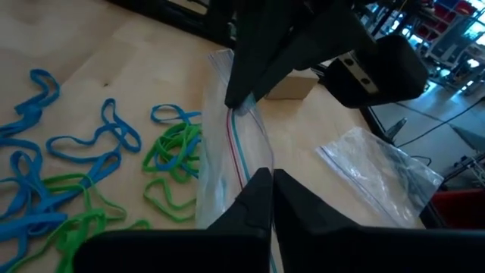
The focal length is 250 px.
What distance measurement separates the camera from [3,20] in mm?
318

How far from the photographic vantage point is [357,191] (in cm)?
35.4

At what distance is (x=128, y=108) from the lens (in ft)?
0.968

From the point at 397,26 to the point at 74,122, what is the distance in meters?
4.731

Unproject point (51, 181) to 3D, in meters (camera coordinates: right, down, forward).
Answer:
(-0.161, 0.037, 0.203)

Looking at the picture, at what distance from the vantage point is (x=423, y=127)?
2.730 m

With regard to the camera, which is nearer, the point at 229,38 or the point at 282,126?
the point at 282,126

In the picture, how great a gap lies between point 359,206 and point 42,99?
39.9 cm

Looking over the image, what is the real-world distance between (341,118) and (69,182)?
1.523 ft

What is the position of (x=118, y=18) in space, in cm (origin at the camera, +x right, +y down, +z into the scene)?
(-22.5, -21.2, 43.5)

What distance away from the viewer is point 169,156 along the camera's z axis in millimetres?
261

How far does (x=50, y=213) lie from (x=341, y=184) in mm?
331

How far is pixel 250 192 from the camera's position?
0.079m

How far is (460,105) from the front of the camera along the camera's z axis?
3.474m

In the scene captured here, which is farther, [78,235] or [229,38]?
[229,38]

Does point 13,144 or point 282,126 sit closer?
point 13,144

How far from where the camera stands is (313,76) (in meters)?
0.456

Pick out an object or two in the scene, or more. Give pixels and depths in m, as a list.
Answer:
- small box [291, 86]: 0.439 m
